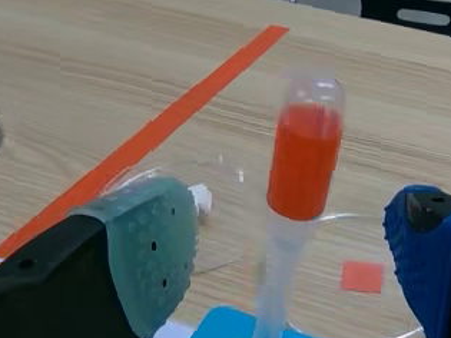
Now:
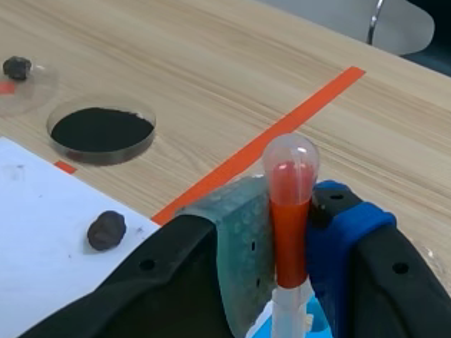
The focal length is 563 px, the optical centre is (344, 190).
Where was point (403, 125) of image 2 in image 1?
[346, 81]
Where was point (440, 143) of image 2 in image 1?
[398, 96]
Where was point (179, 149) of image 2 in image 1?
[39, 150]
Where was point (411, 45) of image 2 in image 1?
hidden
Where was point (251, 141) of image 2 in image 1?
[144, 125]
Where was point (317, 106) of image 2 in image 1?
[231, 74]
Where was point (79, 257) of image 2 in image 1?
out of view
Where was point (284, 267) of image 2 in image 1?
moved
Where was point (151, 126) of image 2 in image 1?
out of view
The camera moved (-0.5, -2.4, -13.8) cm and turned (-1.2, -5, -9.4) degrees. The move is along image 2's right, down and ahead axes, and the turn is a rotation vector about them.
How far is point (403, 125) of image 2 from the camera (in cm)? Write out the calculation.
Same point in image 1: (346, 81)
Lens distortion: small
With the camera's turn undone = (346, 81) rotated by (1.2, 5, 9.4) degrees = (414, 74)
Disparity in y = 74 - 125 = -51 px
Pixels from centre = 74 - 190 = -116 px
Depth = (focal length * move down - pixels from centre * move ahead) / disparity = (563 * (-2.4) - (-116) * (-13.8)) / (-51) = (-1351.2 - 1600.8) / (-51) = -2952 / (-51) = 57.9 cm
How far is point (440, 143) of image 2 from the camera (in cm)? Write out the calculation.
Same point in image 1: (398, 96)
Lens distortion: small
With the camera's turn undone = (398, 96) rotated by (1.2, 5, 9.4) degrees = (464, 97)
Disparity in y = 97 - 143 = -46 px
Pixels from centre = 97 - 190 = -93 px
Depth = (focal length * move down - pixels from centre * move ahead) / disparity = (563 * (-2.4) - (-93) * (-13.8)) / (-46) = (-1351.2 - 1283.4) / (-46) = -2634.6 / (-46) = 57.3 cm
